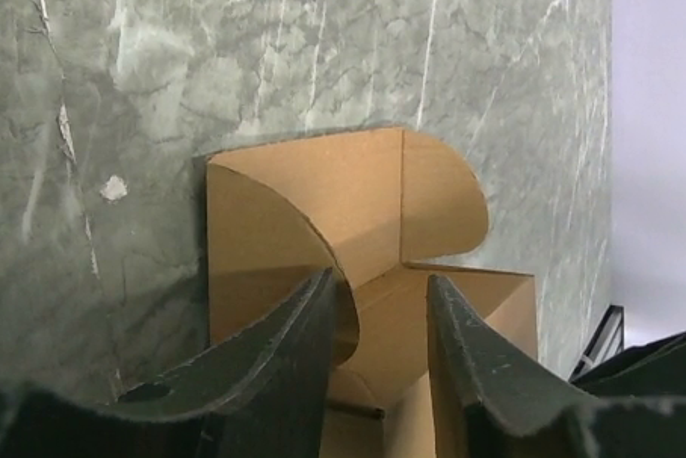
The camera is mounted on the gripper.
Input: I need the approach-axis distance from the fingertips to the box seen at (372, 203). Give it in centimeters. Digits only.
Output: 6.9
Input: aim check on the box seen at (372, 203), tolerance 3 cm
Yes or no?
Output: No
